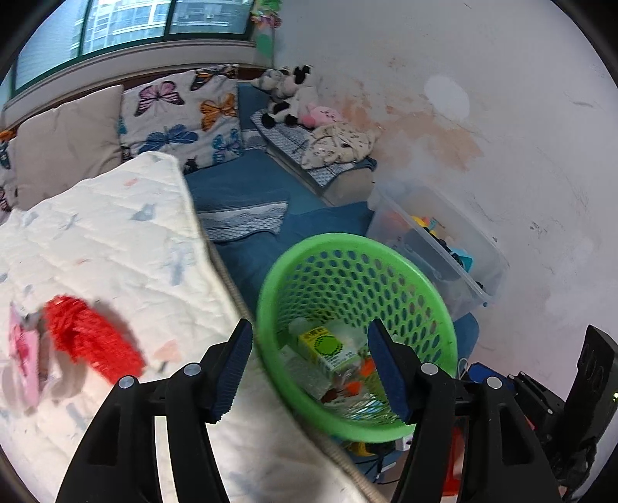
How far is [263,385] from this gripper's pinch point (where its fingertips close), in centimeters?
9.8

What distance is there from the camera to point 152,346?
0.579 ft

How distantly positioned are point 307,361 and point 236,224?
51.3cm

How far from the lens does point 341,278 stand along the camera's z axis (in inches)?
15.10

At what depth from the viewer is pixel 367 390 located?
0.354 meters

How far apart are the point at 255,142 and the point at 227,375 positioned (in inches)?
50.51

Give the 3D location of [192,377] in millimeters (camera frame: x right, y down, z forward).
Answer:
(-39, 38, 66)

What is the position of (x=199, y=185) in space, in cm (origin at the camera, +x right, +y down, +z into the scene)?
(-43.8, -31.5, 85.4)

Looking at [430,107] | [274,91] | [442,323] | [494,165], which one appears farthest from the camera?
[274,91]

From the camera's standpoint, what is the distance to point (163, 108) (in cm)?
67.8

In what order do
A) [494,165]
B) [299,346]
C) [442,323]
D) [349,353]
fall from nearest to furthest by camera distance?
[442,323], [349,353], [299,346], [494,165]

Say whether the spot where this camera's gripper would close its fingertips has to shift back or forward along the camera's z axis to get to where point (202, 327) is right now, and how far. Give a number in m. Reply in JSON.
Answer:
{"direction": "forward", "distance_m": 0.076}

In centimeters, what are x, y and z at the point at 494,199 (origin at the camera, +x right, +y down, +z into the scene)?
(61.1, -20.9, 58.4)

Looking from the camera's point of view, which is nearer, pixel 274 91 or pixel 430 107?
pixel 430 107

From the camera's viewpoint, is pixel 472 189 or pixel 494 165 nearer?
pixel 494 165

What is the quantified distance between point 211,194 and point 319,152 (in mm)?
436

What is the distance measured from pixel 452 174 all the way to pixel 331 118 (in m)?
0.563

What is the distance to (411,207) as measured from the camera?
0.798 meters

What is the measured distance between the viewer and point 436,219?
0.773m

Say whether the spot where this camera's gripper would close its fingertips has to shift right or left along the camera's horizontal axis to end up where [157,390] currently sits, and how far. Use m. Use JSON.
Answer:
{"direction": "left", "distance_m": 0.053}

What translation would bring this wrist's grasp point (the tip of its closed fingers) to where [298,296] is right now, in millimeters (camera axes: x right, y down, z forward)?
(-15, 18, 247)

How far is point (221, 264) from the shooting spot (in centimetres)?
27.7

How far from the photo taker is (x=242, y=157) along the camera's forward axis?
1.067 metres

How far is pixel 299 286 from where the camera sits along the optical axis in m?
0.350

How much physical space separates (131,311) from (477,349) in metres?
1.095

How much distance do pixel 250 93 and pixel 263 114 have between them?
0.147 m

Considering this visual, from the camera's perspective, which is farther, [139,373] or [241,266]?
[241,266]
